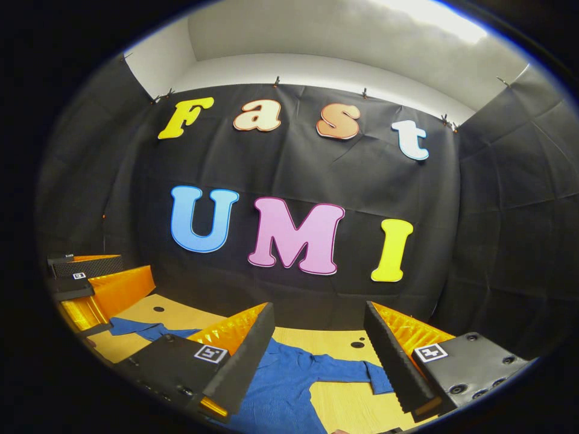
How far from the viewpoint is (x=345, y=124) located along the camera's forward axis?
822 millimetres

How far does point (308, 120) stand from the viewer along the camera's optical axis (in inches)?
32.64

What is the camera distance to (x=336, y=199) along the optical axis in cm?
77.3

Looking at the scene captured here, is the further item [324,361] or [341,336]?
[341,336]

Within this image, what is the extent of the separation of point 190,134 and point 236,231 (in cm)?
62.8

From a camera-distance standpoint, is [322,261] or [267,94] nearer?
[322,261]

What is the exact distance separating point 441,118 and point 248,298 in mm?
1671

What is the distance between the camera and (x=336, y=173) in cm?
78.7

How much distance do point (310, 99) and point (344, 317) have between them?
1236 mm

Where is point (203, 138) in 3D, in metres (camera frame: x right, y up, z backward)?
(-0.437, 0.436, -0.818)

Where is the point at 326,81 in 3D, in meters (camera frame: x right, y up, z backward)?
(0.192, 0.981, -0.920)

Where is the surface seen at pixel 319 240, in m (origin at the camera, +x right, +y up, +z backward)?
(0.120, -0.107, -0.754)

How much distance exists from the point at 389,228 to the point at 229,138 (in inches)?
34.19

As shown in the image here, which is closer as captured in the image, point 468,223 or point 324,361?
point 324,361

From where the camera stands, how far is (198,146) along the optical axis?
2.670ft

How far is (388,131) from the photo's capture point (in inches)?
31.72

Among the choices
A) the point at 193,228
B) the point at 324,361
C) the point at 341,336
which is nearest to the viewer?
the point at 324,361

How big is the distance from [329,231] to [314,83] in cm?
100.8

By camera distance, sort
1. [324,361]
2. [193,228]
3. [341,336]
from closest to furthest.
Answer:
[324,361] < [341,336] < [193,228]

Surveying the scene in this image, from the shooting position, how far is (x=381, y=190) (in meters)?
0.770

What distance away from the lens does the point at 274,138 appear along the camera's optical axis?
0.814 meters

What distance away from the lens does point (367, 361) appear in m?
0.421

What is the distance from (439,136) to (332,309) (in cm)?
122.6
